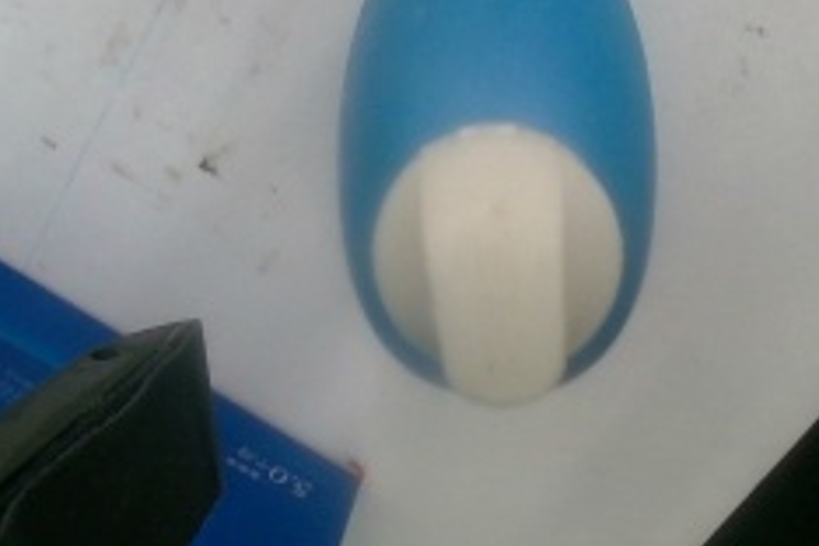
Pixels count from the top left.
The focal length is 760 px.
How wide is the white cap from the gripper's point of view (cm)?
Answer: 3.2
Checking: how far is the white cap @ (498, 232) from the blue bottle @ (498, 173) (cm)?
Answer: 0.8
